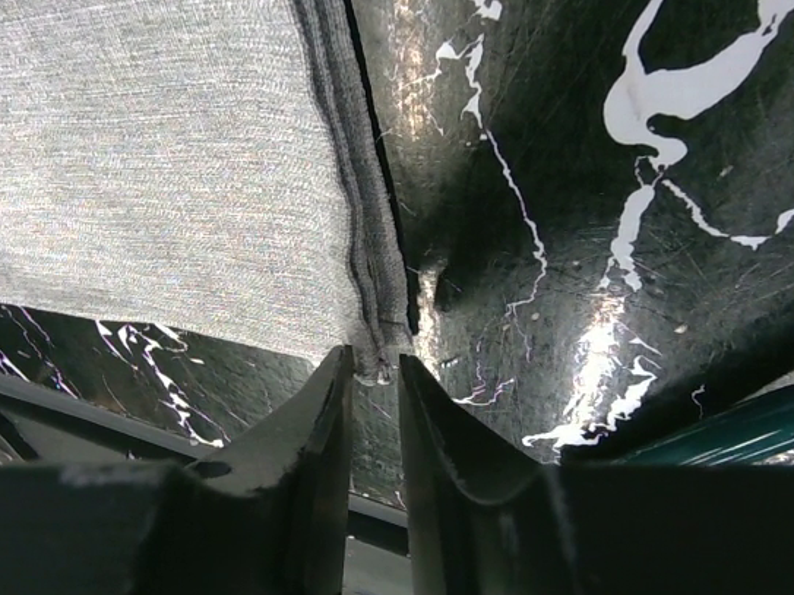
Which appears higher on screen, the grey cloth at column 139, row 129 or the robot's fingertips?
the grey cloth at column 139, row 129
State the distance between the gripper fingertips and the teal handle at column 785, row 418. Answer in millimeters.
92 millimeters
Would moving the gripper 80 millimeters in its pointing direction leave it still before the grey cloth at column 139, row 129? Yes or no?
no
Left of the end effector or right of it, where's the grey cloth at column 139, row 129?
left
